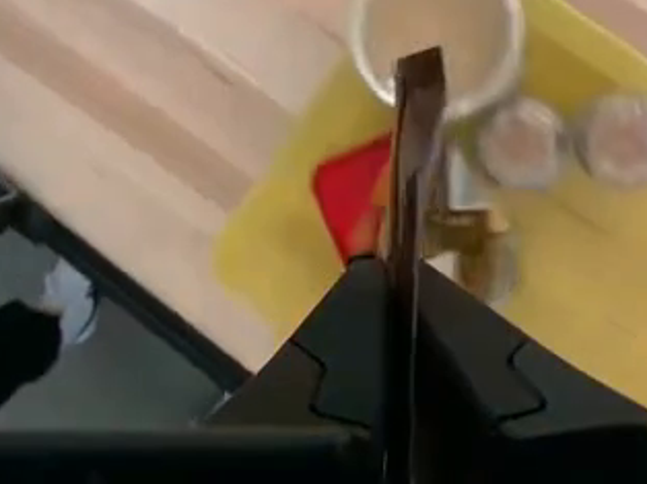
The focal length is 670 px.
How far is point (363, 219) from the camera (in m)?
0.27
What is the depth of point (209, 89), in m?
0.37
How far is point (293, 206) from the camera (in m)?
0.32
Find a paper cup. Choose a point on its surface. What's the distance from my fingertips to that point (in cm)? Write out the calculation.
Where the fingertips would meet: at (400, 292), depth ≈ 10.9 cm
Paper cup: at (437, 23), depth ≈ 22.5 cm
Forward = object depth − fingertip depth = 22.5 − 10.9 = 11.6 cm
Right of the fingertips ≈ 2.4 cm
Down from the fingertips ≈ -7.0 cm
Total distance = √(forward² + right² + down²) = √(11.6² + 2.4² + (-7.0)²) = 13.8 cm
